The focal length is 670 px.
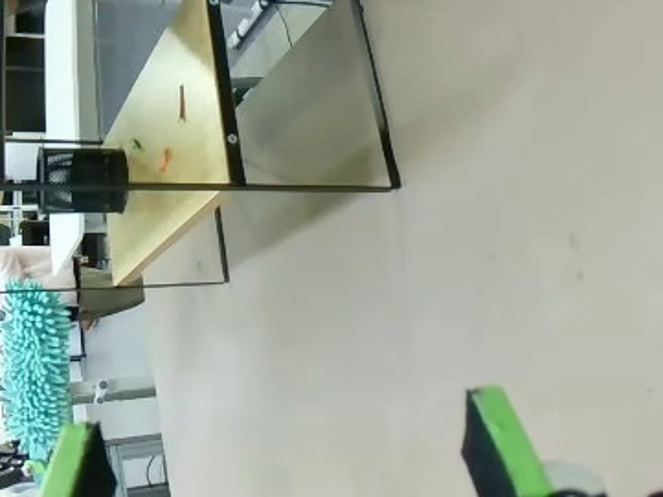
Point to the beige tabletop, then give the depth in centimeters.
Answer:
[559,131], 42.5 centimeters

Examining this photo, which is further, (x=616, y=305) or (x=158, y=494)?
(x=158, y=494)

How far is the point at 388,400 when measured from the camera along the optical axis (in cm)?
60.1

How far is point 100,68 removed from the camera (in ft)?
6.679

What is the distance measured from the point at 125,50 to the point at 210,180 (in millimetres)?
1805

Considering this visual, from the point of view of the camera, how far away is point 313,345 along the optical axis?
2.336ft

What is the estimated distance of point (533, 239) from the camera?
1.481 feet

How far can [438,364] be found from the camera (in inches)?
21.36

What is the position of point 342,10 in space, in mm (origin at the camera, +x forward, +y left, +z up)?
(629, -14, 237)

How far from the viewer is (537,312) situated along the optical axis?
0.449 m

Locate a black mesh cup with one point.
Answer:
(85, 178)

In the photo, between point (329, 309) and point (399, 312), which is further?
point (329, 309)

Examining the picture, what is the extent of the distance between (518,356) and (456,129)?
182 millimetres

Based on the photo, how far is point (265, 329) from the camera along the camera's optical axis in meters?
0.814

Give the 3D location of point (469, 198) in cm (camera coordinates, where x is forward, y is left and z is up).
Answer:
(50.4, -10.7, 3.8)

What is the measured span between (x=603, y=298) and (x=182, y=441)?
2.877 ft

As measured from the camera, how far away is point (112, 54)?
207.5 cm

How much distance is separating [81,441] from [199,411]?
0.939 meters

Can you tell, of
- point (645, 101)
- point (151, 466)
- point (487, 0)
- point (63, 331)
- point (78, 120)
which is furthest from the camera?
point (151, 466)
